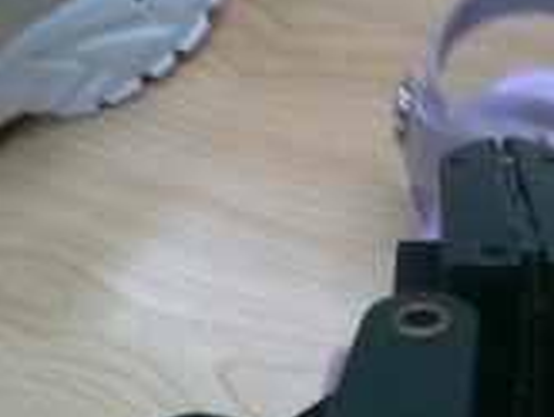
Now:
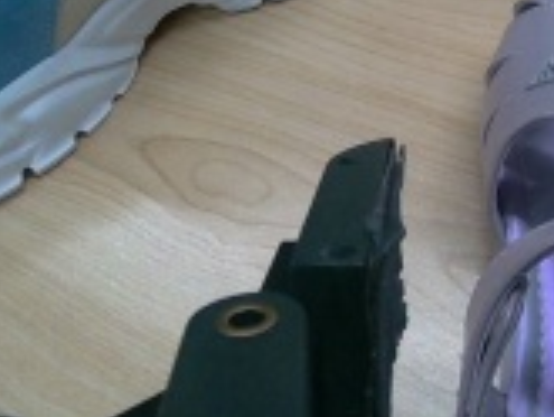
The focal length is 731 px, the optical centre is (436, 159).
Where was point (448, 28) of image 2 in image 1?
[271, 124]
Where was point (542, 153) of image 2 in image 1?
moved
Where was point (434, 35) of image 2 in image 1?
[257, 131]
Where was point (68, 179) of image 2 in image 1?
out of view
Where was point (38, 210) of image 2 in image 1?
out of view
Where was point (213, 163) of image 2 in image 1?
[21, 272]
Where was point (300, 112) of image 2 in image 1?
[114, 217]
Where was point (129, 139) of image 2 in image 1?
out of view
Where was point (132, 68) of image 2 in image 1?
out of view
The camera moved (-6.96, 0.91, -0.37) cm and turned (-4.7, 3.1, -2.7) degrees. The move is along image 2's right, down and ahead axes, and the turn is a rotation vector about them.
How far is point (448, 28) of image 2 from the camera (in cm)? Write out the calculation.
Match in image 1: (271, 124)
Lens distortion: small
Without the rotation = (271, 124) rotated by (4.7, -3.1, 2.7) degrees = (231, 54)
Shift in x = 231 − 448 = -217 px
Pixels from centre = 231 − 436 = -205 px
Depth = (focal length × move right − pixels from centre × move ahead) ÷ shift = (731 × (-6.96) − (-205) × (-0.37)) ÷ (-217) = (-5087.76 − 75.85) ÷ (-217) = -5163.61 ÷ (-217) = 23.8 cm
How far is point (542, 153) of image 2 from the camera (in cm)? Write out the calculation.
Match in image 1: it moved, so can't triangulate
Depth ≈ 16.1 cm
